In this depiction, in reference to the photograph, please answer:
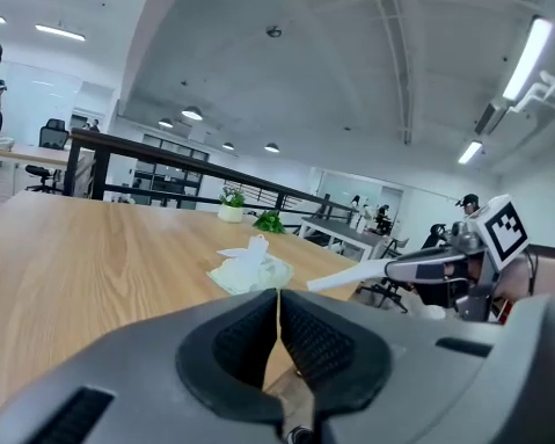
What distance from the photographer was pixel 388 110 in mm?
3277

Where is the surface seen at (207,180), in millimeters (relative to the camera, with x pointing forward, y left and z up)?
(5999, 2537, 1494)

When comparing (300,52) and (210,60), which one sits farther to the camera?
(210,60)

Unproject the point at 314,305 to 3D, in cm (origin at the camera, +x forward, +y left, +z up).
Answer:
(8.9, -2.0, -4.5)

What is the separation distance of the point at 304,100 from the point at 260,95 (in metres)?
1.23

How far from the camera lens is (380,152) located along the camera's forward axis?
461.1cm

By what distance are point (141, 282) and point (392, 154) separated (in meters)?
5.97

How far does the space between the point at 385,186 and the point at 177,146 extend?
7424 millimetres

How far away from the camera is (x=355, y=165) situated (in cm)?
498.8

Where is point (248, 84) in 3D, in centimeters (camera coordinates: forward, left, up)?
(358.7, 72.8, 344.2)

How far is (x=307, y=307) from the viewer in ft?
0.29

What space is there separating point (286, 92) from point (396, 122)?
2.98m

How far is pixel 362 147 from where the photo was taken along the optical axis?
15.987ft

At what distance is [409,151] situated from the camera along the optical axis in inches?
167.13

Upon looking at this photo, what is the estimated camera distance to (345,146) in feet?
16.62

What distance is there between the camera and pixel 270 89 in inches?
146.15

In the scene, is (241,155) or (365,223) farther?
(241,155)

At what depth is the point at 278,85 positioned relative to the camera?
348.1 cm

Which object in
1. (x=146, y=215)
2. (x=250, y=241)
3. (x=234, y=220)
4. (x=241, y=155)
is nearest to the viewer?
(x=250, y=241)

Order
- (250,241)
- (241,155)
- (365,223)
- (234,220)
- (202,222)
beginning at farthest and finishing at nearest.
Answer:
(241,155), (365,223), (234,220), (202,222), (250,241)

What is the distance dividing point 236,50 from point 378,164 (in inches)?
186.56

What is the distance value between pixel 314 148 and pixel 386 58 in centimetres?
359.9

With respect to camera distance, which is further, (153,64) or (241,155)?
(241,155)
